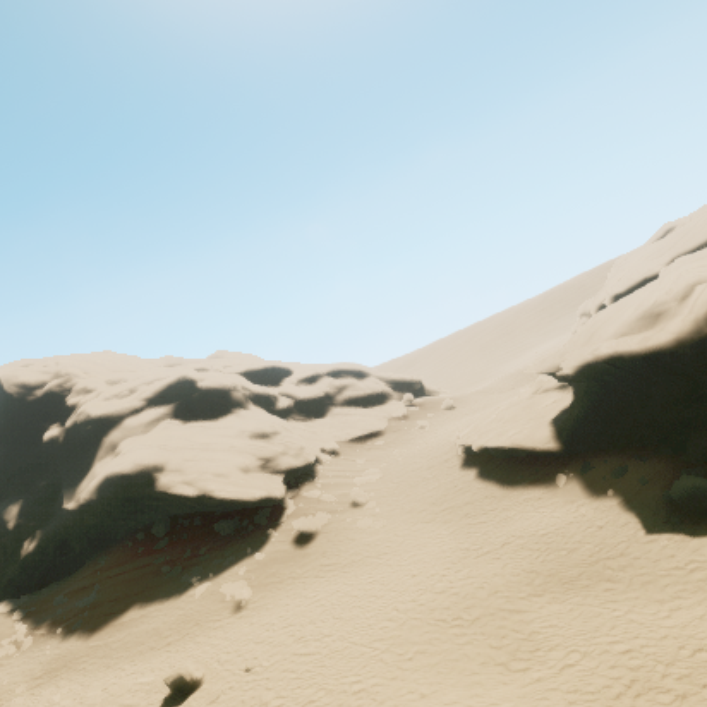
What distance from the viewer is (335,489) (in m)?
36.1

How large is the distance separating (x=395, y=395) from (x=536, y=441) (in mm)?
24850

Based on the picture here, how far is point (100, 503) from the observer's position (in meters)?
35.5

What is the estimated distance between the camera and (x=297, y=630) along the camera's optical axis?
22.2 m

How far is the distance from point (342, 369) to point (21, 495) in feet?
99.2

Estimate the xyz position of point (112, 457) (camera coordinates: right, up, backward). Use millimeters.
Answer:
(-18066, -7784, -38995)

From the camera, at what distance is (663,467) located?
24.1 metres

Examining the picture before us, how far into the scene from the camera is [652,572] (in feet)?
64.0

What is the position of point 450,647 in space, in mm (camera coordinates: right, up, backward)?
(2910, -9358, -18299)

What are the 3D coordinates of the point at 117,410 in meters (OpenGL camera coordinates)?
(-19.45, -4.78, -42.85)

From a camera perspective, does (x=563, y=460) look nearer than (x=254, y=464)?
Yes

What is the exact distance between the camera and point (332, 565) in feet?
90.1

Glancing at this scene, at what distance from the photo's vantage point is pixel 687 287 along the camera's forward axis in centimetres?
2455

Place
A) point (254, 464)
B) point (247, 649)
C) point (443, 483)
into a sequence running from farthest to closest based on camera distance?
point (254, 464) > point (443, 483) > point (247, 649)

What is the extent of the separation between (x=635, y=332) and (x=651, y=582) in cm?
1065

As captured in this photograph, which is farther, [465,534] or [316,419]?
[316,419]

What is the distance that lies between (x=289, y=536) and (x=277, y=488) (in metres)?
3.77

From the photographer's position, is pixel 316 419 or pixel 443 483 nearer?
pixel 443 483

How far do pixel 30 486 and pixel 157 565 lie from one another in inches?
681

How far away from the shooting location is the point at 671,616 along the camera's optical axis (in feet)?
57.1

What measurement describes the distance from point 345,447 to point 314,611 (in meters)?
21.0

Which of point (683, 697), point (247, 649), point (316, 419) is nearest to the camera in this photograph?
point (683, 697)

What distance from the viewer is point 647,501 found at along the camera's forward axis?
23.2 metres
